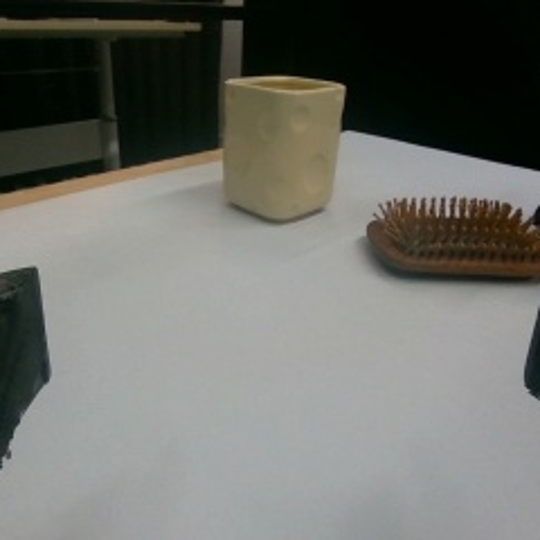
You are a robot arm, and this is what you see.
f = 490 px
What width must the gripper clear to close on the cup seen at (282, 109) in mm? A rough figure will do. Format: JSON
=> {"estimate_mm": 97}
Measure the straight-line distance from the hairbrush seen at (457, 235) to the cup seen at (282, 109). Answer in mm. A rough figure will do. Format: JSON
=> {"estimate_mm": 160}
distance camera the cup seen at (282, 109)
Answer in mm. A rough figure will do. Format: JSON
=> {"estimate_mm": 372}
